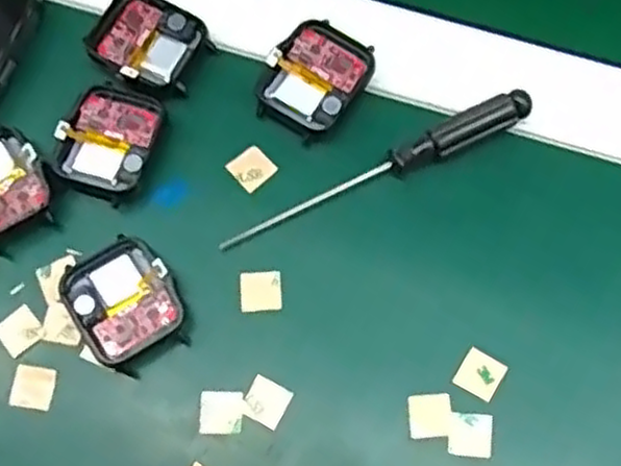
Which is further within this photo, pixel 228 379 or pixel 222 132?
pixel 222 132

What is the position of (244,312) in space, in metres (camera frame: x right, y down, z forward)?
(-0.025, 0.030, 0.290)

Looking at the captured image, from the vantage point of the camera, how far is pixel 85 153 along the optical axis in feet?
1.011

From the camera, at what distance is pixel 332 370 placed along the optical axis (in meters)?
0.279

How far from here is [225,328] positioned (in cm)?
28.9

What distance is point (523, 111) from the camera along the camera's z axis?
300mm

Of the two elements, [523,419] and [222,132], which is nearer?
[523,419]

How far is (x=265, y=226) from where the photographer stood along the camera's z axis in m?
0.302

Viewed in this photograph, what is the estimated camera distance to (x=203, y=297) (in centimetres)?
29.2

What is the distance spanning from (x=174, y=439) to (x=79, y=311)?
0.193 feet

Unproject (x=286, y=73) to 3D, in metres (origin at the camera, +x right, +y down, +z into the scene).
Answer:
(-0.010, -0.064, 0.315)

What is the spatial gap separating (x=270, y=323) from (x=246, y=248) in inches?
1.23

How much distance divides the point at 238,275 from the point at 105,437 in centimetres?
7.7

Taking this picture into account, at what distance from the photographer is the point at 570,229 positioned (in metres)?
0.292

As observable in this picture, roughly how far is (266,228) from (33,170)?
92 millimetres

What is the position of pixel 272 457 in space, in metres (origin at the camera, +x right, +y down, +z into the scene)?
(-0.014, 0.081, 0.271)

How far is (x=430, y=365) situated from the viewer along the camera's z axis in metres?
0.279

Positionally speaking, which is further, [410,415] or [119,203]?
[119,203]

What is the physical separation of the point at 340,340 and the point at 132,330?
0.252 feet

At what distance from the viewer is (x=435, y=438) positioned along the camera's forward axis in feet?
0.884

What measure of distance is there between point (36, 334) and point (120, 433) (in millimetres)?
50
